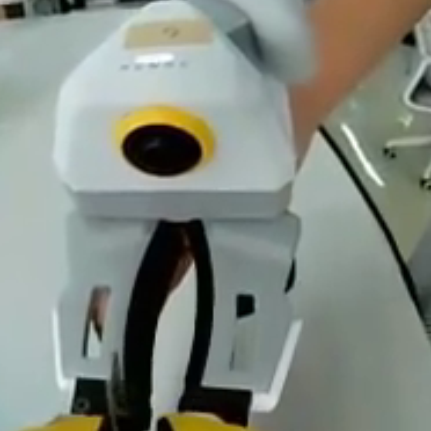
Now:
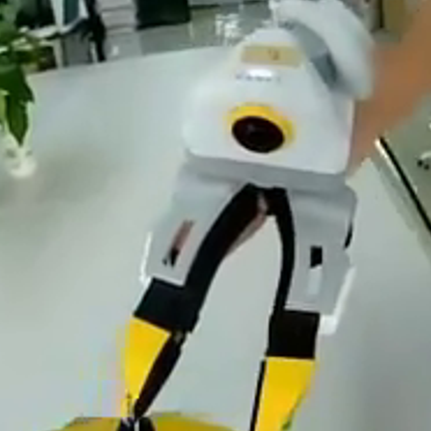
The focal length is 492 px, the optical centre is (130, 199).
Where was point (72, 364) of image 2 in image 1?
out of view
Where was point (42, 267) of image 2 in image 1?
out of view
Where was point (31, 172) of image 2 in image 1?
out of view
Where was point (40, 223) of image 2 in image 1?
out of view
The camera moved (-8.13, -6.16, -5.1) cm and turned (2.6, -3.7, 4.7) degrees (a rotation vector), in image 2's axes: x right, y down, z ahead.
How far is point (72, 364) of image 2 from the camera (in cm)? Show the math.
In image 1: out of view, so can't triangulate
Estimated depth ≈ 39.6 cm
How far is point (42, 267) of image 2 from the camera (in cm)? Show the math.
In image 1: out of view, so can't triangulate
Estimated depth ≈ 54.4 cm
